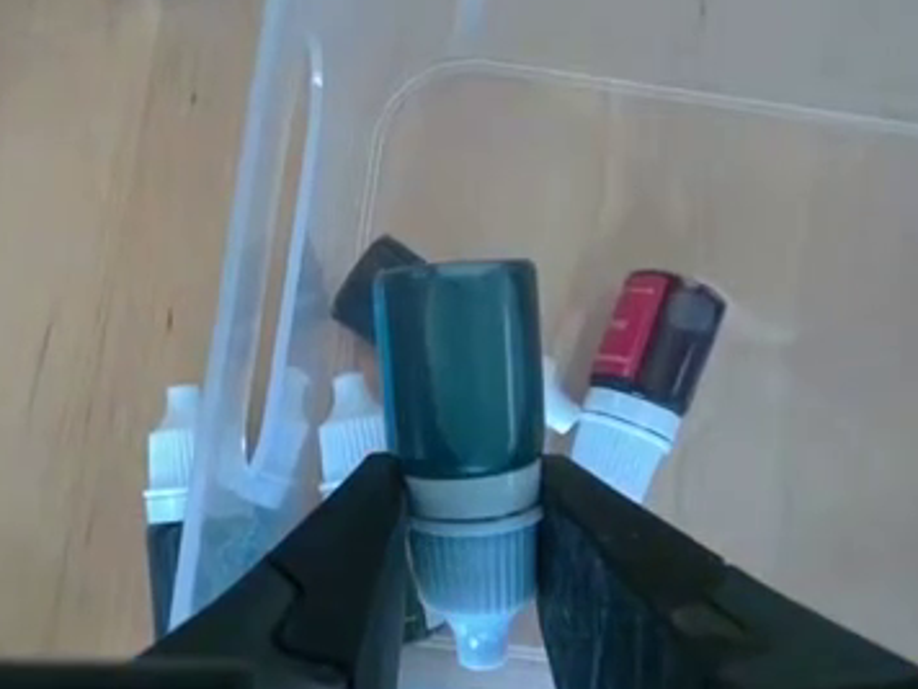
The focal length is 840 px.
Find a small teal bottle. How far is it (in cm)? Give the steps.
Pixel: (455, 310)
Opposite edges: (403, 470), (539, 461)
Size in the image = √((539 - 403)² + (470 - 461)²) = 136 px
True size ≈ 1.6 cm
Distance from the camera = focal length · true size / size in the image = 840 · 1.6 / 136 = 9.9 cm
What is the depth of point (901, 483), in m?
0.169
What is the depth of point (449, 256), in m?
0.171
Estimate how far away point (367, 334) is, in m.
0.164
